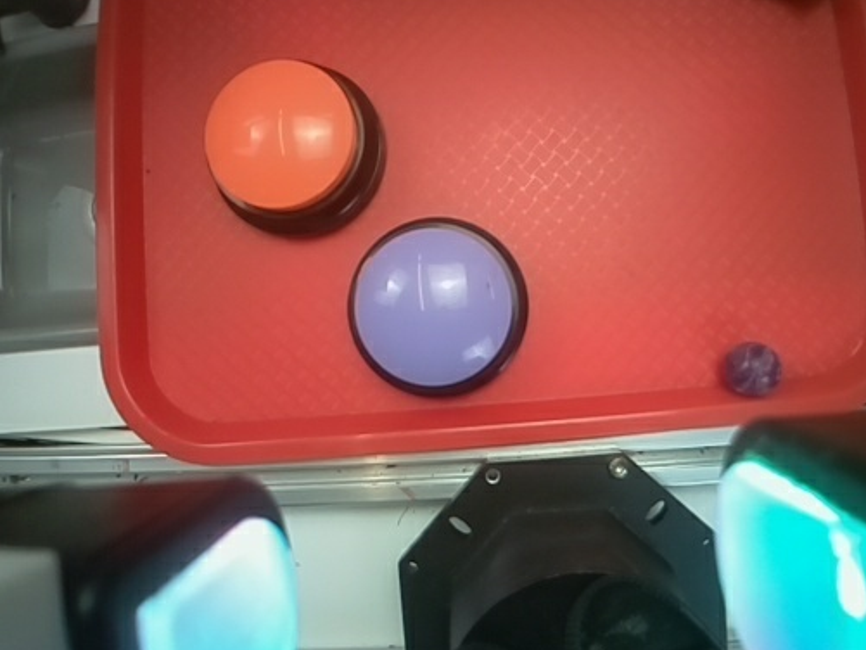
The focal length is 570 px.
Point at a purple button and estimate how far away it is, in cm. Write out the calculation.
Position in the image: (434, 306)
Endpoints: (350, 307), (526, 307)
Apparent span = 526 - 350 = 176 px
Real span ~ 8.1 cm
Depth = focal length * real span / apparent span = 570 * 8.1 / 176 = 26.2 cm
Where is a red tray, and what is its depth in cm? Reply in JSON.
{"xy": [678, 142], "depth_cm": 29.7}
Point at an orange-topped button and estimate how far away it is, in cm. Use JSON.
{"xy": [282, 139], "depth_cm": 25.7}
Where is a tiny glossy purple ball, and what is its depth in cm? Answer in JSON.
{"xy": [751, 369], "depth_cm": 26.7}
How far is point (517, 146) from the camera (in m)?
0.294
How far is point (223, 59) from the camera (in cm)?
29.1
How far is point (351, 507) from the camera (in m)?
0.283
